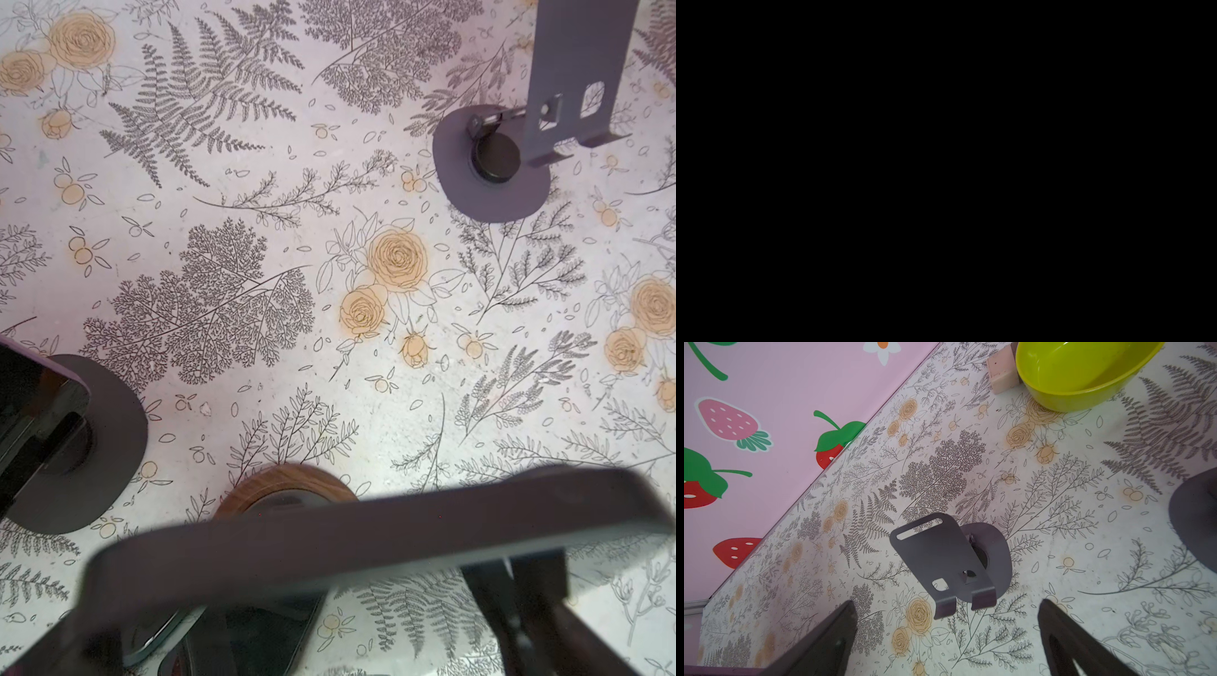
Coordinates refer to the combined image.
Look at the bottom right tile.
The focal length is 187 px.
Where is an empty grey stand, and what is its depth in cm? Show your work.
Location: (937, 555)
Endpoints: (935, 512), (977, 609)
Span in the image = √((977 - 935)² + (609 - 512)²) = 106 px
True span ≈ 8.2 cm
Depth = focal length · true span / span in the image = 187 · 8.2 / 106 = 14.5 cm
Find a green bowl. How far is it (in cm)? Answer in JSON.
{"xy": [1082, 373], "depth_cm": 19.9}
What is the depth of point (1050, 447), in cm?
20.7
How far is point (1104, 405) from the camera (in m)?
0.19
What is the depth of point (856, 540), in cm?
32.0
